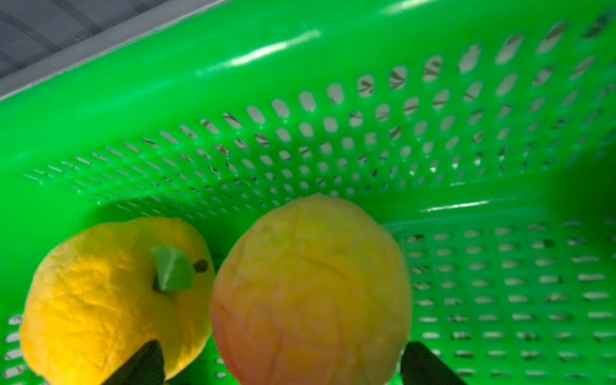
Query: How far back from the lens is the surface at (598, 40)?
Result: Around 67 millimetres
Query: Could you check if the surface at (220, 293) is closer to the camera than 60 millimetres?
Result: No
Query: distance from camera to the surface at (29, 47)?
Result: Around 234 millimetres
